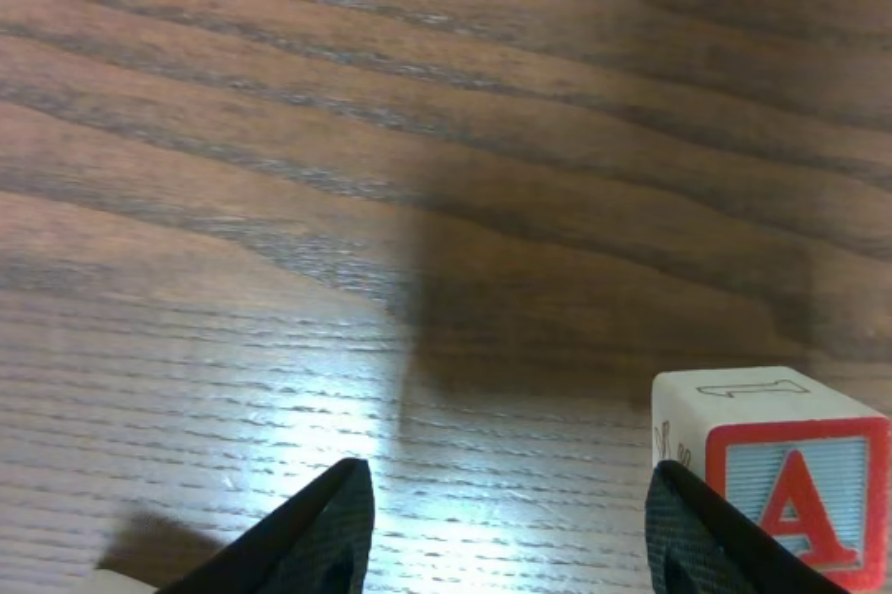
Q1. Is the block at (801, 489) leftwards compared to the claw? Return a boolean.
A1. false

